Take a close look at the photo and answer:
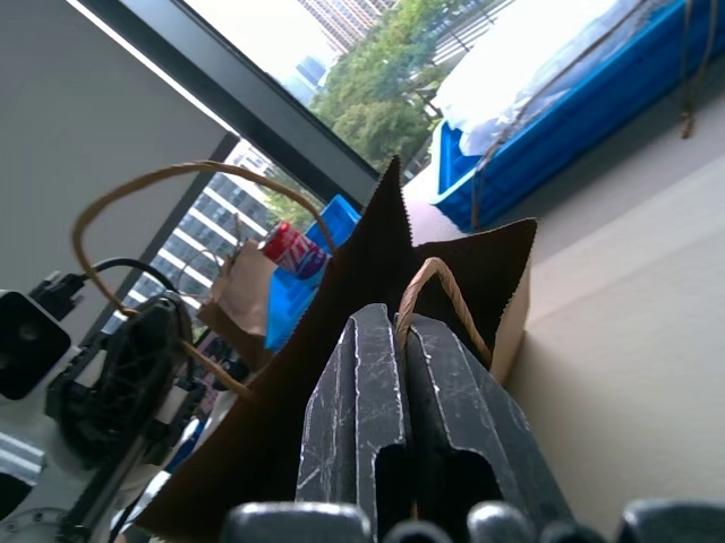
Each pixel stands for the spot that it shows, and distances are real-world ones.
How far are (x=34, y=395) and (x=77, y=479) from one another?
0.058 m

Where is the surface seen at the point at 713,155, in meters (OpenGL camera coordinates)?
(0.221, 0.072, -0.274)

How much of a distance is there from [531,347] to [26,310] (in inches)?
11.44

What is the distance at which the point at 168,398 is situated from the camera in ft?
0.770

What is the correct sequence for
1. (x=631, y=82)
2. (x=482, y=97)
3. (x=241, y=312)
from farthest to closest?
(x=241, y=312) → (x=482, y=97) → (x=631, y=82)

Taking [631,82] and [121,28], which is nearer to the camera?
[631,82]

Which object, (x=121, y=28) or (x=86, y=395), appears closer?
(x=86, y=395)

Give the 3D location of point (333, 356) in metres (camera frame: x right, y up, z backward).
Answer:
(-0.004, -0.015, -0.076)

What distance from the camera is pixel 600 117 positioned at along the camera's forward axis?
36.5cm

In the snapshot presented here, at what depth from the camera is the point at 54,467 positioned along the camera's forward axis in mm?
238

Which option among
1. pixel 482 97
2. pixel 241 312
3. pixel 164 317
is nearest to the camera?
pixel 164 317

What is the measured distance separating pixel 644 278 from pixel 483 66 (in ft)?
1.082

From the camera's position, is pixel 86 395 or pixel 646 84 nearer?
pixel 86 395

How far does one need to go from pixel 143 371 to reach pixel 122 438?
0.043m

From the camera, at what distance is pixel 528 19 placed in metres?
0.434

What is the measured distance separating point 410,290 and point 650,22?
36.3cm

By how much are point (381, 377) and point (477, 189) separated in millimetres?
386

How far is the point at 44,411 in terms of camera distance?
0.219 m

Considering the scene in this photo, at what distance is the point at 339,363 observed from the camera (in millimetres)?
74

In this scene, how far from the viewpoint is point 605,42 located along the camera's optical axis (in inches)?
14.08

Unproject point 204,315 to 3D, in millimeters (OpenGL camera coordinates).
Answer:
(-241, -70, -701)

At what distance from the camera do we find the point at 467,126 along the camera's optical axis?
48.1 cm

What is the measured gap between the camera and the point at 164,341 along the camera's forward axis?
20.6 centimetres
